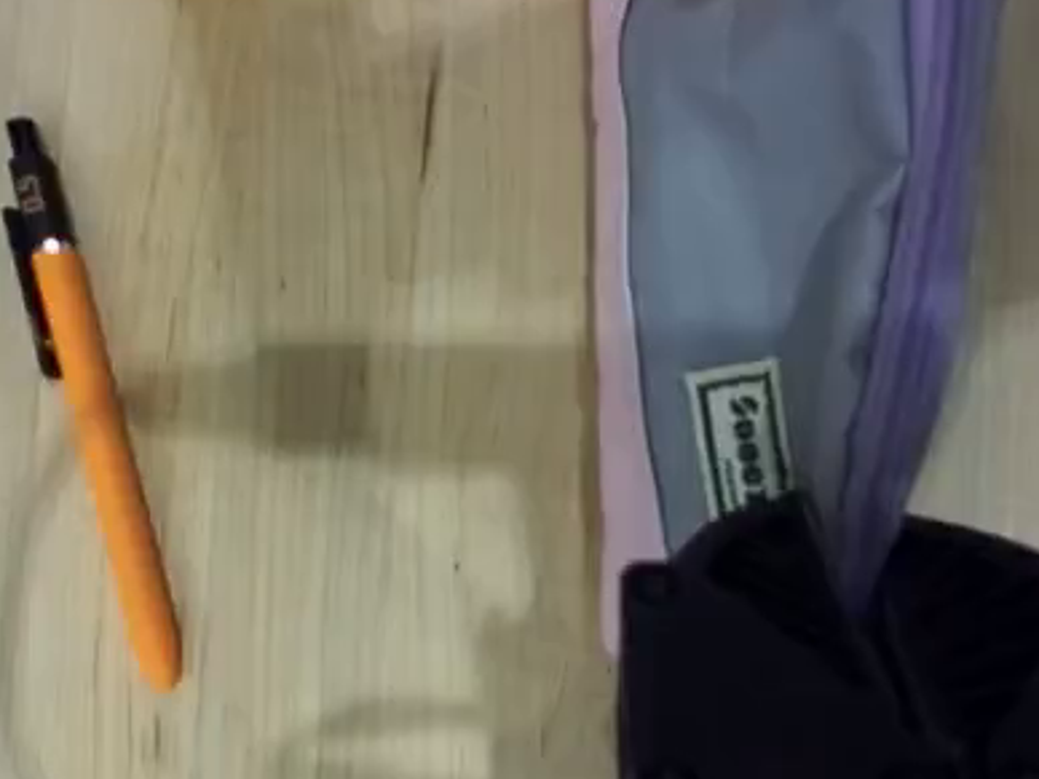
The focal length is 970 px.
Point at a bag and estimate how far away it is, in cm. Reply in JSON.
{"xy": [785, 84], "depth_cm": 18.7}
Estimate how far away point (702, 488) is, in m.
0.197
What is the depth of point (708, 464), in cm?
19.6
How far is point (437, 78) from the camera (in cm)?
25.9
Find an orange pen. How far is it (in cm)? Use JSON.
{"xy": [36, 226], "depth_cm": 24.1}
